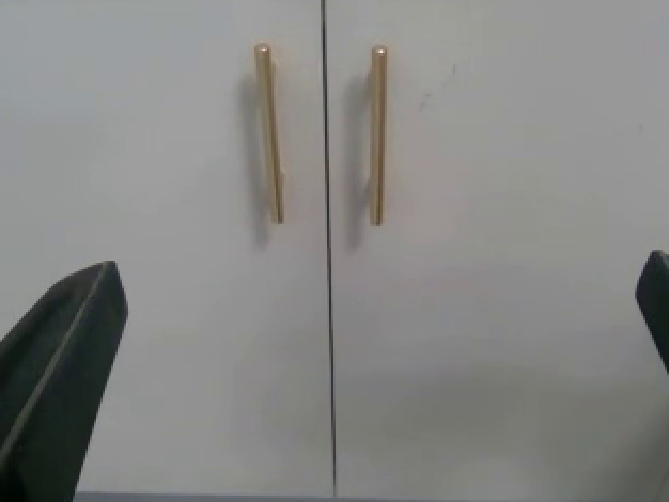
[INFO] distance from camera to the cabinet doors @ column 336, row 240 (mm): 560
[INFO] the point at column 471, row 71 depth (from camera) (mm): 474
[INFO] the point at column 509, row 347/the point at column 255, row 37 farther from lens: point at column 509, row 347
[INFO] lens-to-point at column 319, row 150 distance (mm): 511
